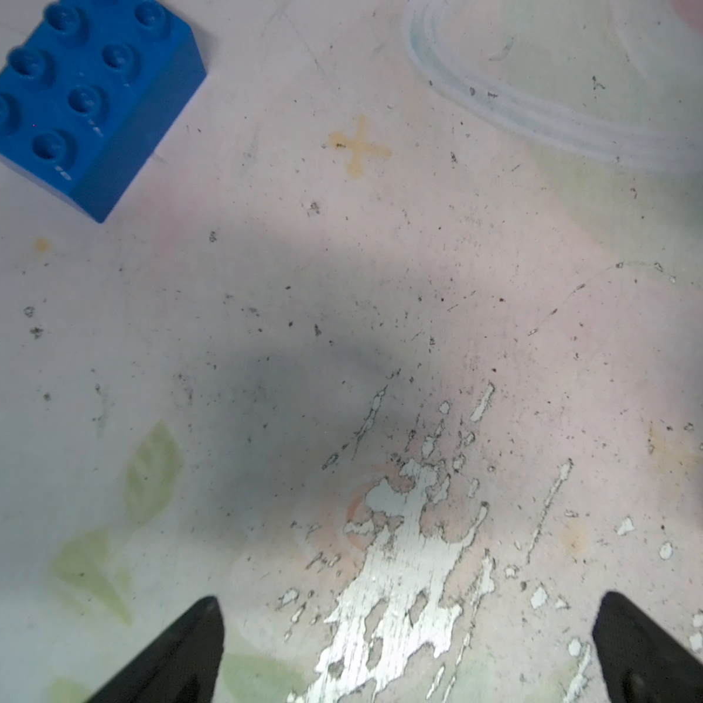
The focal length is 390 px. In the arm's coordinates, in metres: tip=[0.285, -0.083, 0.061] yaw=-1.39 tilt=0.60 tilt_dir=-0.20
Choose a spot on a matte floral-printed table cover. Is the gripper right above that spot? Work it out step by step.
Matte floral-printed table cover: at (407, 535)
Spot straight below the gripper: (374, 532)
Error right in the image ≈ 0.013 m
Error up in the image ≈ -0.001 m
Image right, in the arm's axes = (cos(yaw), sin(yaw)) = (cos(-1.39), sin(-1.39)) = (0.180, -0.984)
Image up, in the arm's axes = (-sin(yaw), cos(yaw)) = (0.984, 0.180)
Move = error right · image right + error up · image up = 0.013 · (0.180, -0.984) + (-0.001) · (0.984, 0.180) = (0.001, -0.013) m
Target = tip + move = (0.285, -0.083) + (0.001, -0.013) = (0.286, -0.096) m
Distance to move = √(0.001² + (-0.013)²) = 0.013 m
Lined up (within 0.02 m)? 0.013 < 0.02, so yes
